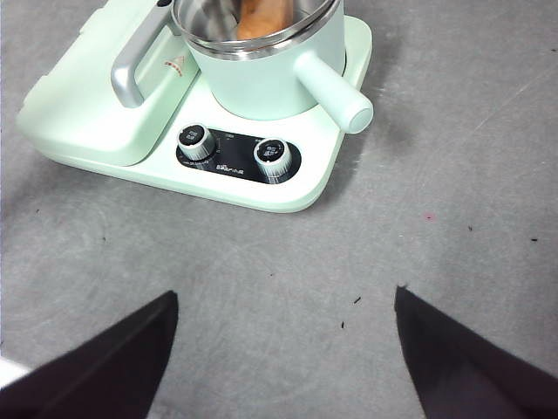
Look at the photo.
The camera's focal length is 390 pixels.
### From the end effector's own viewpoint, up or down to point at the chrome handle at (x=123, y=74)?
Up.

### From the end effector's own viewpoint, up or down to point at the lid at (x=72, y=115)?
Up.

### How much left-right adjustment before the fingers are lined up with the lid at (x=72, y=115) (centimeters)?
22.6 cm to the left, more or less.

### What's the forward offset of the chrome handle at (x=123, y=74) from the fingertips along the tool axis (centimeters)?
Roughly 29.8 cm ahead of the tips.

### Would the gripper have to move left or right to meet the chrome handle at (x=123, y=74)?
Confirmed: left.

### how far ahead of the gripper tips is the lid at (x=72, y=115) along its axis
[centimeters]
About 32.2 cm.

